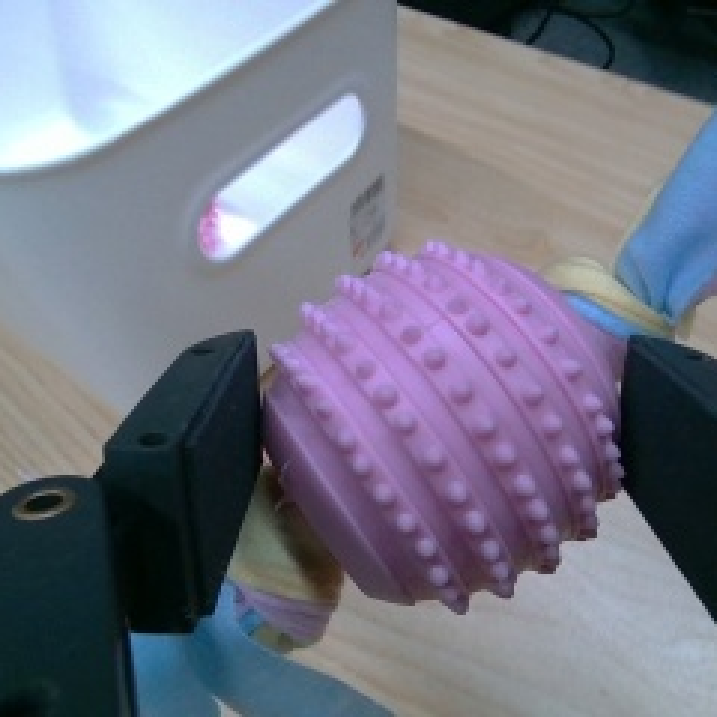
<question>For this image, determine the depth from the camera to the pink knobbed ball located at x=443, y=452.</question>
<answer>8.2 cm</answer>
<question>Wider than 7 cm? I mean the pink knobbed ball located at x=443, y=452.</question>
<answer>no</answer>
